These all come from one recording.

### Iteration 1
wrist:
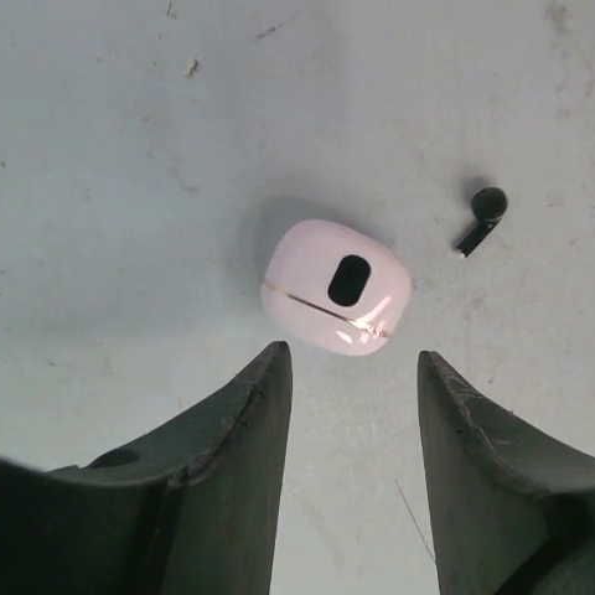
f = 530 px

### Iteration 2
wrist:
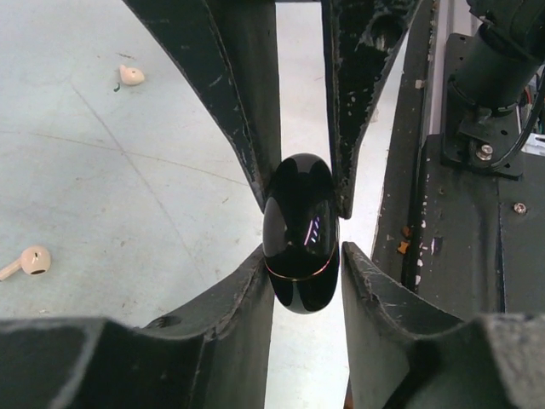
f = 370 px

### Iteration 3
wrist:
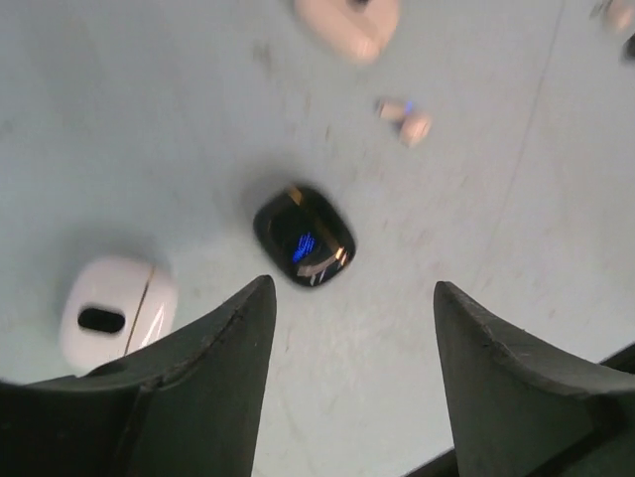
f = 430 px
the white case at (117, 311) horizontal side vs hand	left
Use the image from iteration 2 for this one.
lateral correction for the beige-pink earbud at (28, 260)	left
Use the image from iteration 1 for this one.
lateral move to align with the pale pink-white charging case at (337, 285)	left: 0.005 meters
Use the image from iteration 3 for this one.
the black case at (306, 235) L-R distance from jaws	left: 0.024 meters
